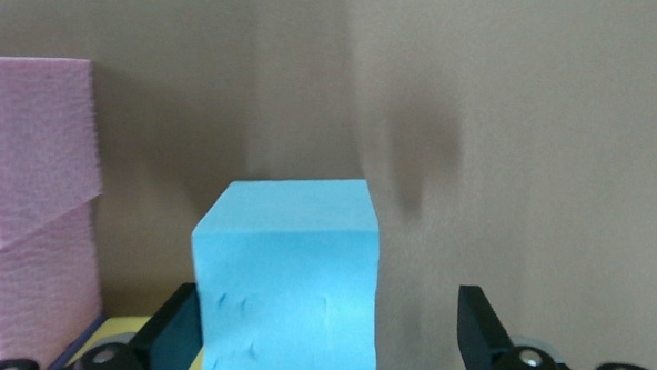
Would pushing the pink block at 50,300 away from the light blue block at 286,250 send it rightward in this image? No
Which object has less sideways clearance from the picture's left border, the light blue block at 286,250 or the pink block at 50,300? The pink block
